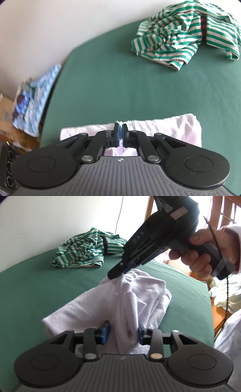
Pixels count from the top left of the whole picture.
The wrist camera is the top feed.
What's the distance to the blue patterned cloth seen at (34,93) from the camera position? Report lengths in m. Leave out the unit.
0.616
Depth reading at the white garment seen at (173,128)? Report lengths in m. Leave out the unit.
0.137
What distance separates the green-striped garment seen at (181,37) from the camera? Report lengths in m. Leave out the unit.
0.238
Work out whether the spot at pixel (156,80) or the spot at pixel (112,51) is the more distant one.
spot at pixel (112,51)
